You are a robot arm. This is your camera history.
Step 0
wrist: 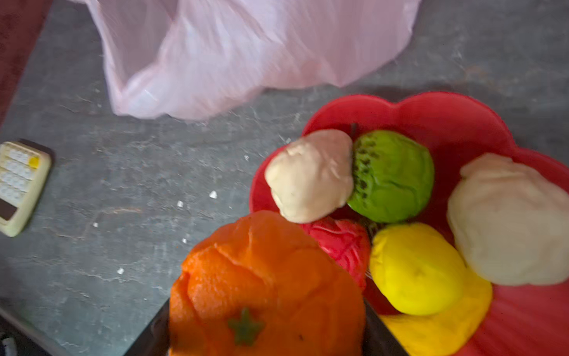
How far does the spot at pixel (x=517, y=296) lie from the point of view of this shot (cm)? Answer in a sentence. I'd say 21.7 cm.
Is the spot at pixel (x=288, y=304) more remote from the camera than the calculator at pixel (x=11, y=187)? No
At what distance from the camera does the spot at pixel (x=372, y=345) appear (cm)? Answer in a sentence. It's roughly 7.8 cm from the lens.
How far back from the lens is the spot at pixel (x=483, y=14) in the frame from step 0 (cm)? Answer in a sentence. I'd say 27.9 cm.
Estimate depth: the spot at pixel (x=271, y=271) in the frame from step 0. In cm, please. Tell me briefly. Looks like 7.9 cm.
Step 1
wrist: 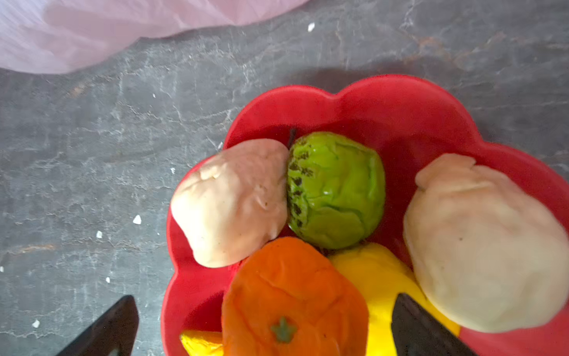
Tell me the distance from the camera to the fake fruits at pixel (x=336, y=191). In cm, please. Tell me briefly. Roughly 15.5 cm from the viewpoint.
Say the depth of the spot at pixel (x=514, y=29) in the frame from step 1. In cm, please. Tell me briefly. Maybe 20.9 cm.
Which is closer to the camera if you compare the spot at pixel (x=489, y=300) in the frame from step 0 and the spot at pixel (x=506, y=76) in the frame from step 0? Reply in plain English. Looks like the spot at pixel (x=489, y=300) in the frame from step 0.
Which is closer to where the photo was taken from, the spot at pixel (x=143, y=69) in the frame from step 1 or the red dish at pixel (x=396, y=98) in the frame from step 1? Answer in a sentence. The red dish at pixel (x=396, y=98) in the frame from step 1 is the nearer one.
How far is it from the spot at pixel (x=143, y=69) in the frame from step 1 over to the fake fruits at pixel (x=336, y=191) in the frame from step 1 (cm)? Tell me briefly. Somewhere around 24.5 cm.
